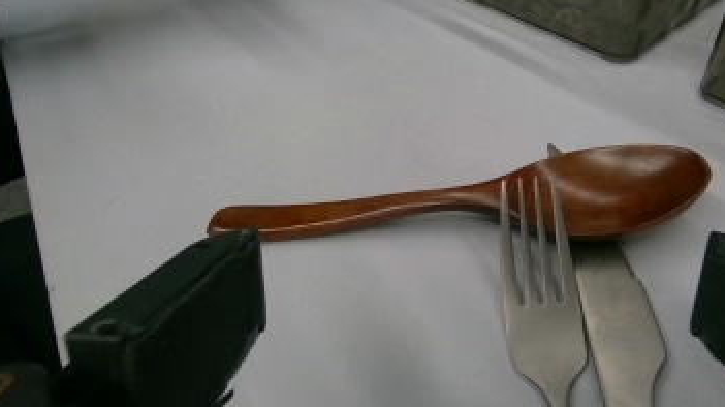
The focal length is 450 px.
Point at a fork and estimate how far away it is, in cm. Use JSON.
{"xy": [542, 310], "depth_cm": 14.1}
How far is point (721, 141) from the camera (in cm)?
17.7
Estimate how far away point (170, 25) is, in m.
0.329
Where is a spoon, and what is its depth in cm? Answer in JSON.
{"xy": [626, 184], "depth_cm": 14.6}
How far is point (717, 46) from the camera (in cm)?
18.1
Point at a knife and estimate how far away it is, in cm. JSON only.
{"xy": [624, 337], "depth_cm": 13.2}
